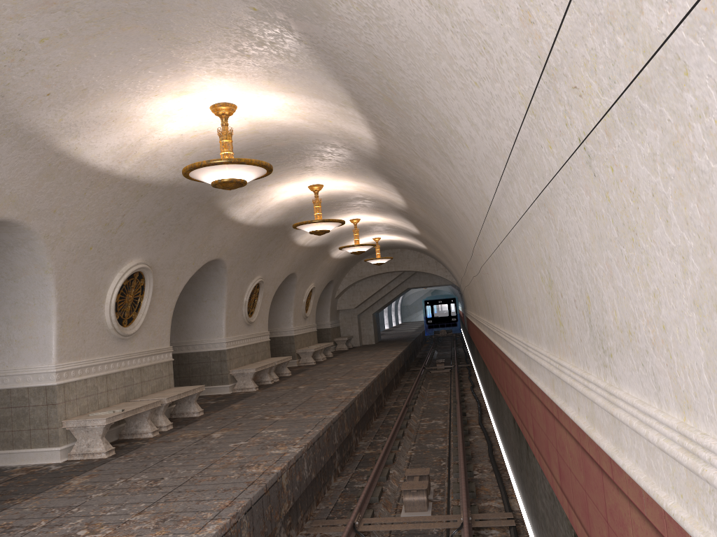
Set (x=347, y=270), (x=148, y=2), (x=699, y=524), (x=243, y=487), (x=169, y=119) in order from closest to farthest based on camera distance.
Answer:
(x=699, y=524), (x=148, y=2), (x=243, y=487), (x=169, y=119), (x=347, y=270)

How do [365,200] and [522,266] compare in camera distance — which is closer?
[522,266]

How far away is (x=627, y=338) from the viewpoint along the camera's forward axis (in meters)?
1.84

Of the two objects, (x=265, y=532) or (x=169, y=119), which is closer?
(x=265, y=532)

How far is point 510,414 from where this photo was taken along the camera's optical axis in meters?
8.46

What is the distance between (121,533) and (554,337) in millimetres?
3712

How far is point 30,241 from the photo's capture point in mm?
7234

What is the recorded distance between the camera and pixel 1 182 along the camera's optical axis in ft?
20.2

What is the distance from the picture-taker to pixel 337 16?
3.85 metres

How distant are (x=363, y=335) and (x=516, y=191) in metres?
25.6

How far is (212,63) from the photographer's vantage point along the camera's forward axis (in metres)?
5.82

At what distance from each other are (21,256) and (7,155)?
74.4 inches

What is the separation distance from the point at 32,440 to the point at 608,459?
7.66 metres

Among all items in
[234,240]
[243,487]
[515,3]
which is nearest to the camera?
[515,3]

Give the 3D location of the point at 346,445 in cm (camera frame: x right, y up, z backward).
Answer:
(-21, -311, -1087)

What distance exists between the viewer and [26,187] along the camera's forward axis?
650 centimetres

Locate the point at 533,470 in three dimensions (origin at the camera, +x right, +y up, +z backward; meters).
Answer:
(1.73, -2.00, -6.15)

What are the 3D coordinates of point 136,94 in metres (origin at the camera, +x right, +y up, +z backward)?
(-2.23, 1.76, -6.24)

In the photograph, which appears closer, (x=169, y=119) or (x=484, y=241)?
(x=484, y=241)

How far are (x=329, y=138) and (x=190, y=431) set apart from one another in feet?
15.7

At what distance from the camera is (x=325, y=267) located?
21798 mm

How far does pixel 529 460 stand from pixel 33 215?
5.97 m

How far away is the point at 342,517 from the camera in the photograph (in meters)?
7.86
